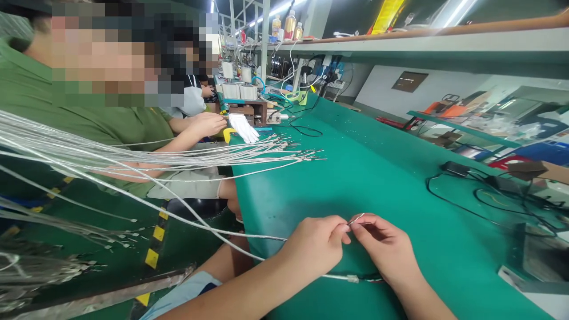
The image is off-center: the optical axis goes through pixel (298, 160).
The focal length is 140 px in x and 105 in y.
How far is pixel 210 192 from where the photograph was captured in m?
0.578

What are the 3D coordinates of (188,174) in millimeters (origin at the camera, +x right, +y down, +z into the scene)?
(-460, 80, 584)

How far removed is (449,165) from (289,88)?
5.631ft

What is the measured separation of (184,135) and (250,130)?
0.673 feet

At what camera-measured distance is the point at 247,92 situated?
1.577 feet

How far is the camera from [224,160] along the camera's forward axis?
0.389 m

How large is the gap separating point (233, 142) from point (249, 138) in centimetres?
6.3

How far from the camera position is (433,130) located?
3.336 metres

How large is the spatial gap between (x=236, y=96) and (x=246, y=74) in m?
0.093

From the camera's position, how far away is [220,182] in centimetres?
59.0

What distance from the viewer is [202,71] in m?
1.170

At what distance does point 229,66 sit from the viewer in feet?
1.378

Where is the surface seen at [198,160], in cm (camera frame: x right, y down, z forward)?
(-24.9, 0.3, 34.6)

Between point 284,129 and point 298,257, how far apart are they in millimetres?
597

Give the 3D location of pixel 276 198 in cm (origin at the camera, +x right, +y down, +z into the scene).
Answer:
(-5.4, 12.3, 33.3)

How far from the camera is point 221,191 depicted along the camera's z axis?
23.37 inches

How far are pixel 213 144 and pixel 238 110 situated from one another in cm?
43.4

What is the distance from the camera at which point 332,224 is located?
0.224m
